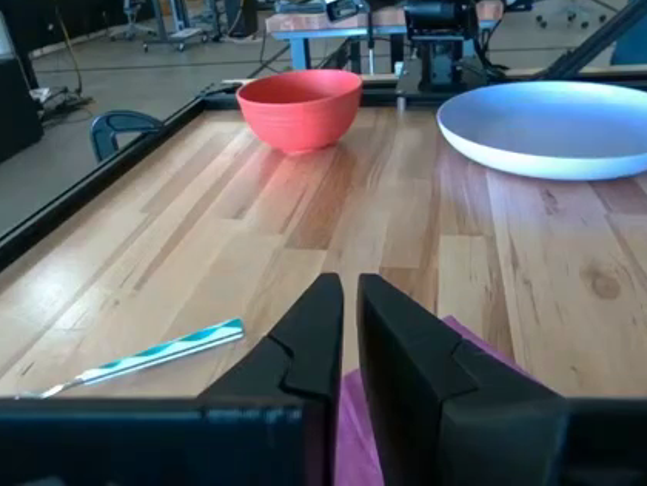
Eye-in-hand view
the plate distance to camera ... 574 millimeters
true width of the bowl at pixel (299, 105) ... 128 millimeters
camera proximity the fork vs the bowl at pixel (299, 105) ... the fork
straight-line distance the plate at pixel (552, 130) to the fork at pixel (224, 332) ... 449 millimeters
